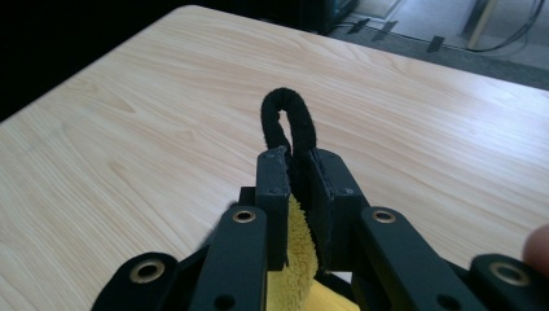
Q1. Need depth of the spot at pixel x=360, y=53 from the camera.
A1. Looks like 11.6 in.

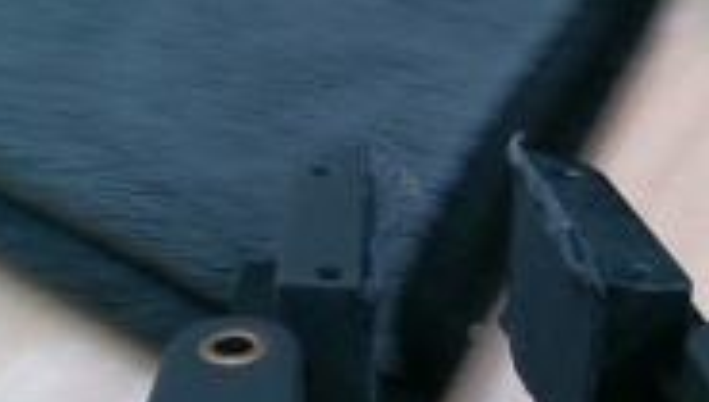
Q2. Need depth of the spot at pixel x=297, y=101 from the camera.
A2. Looks like 7.3 in.

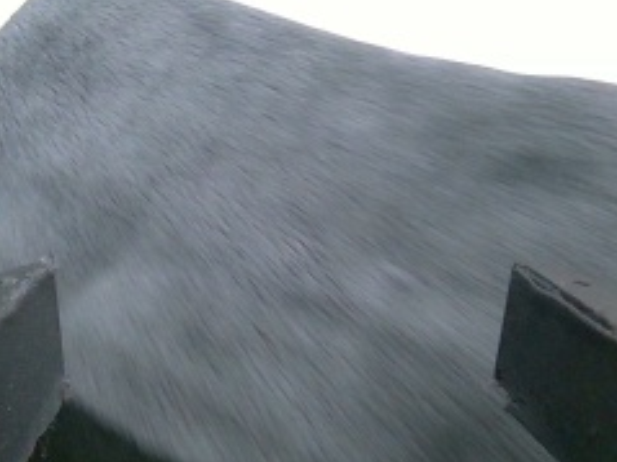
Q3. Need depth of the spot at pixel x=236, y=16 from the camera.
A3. Looks like 8.5 in.

